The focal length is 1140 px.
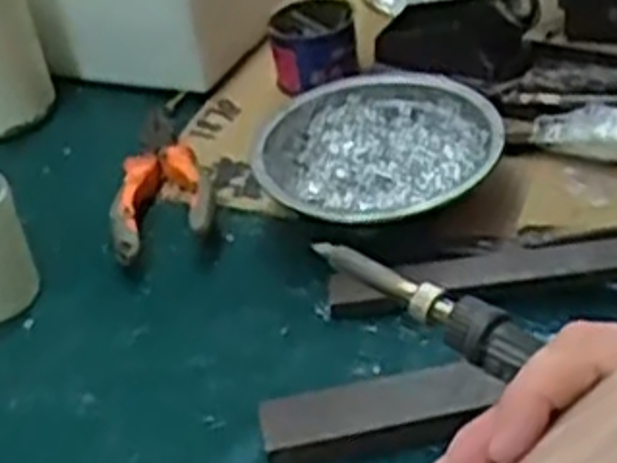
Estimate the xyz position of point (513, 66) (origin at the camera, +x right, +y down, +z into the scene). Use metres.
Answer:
(0.117, -0.093, 0.653)

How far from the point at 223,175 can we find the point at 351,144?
0.077 m

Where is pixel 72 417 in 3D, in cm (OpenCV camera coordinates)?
(-10.7, 8.4, 51.6)

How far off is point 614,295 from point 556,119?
0.135 metres

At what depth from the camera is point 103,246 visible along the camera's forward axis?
0.601 m

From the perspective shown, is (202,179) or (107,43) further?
(107,43)

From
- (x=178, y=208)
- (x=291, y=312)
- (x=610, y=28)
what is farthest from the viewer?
(x=610, y=28)

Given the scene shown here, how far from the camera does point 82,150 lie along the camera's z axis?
688 mm

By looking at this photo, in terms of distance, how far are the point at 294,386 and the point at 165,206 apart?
0.161 m

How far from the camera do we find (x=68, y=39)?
723 mm

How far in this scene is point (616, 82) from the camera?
635 millimetres

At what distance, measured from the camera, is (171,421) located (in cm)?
50.7

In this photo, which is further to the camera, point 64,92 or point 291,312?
point 64,92

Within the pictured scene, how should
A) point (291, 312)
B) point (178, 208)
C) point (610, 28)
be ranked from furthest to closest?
point (610, 28) > point (178, 208) > point (291, 312)

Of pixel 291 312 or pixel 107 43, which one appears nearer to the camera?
pixel 291 312

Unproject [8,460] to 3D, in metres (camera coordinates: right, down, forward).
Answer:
(-0.131, 0.100, 0.497)

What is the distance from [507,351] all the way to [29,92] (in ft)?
1.456

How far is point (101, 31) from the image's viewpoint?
71.0cm

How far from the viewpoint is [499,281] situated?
1.750 feet

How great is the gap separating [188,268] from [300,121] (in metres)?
0.104

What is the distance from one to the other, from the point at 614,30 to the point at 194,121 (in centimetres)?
26.2

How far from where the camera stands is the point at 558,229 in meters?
0.584

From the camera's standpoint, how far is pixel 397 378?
49.0cm
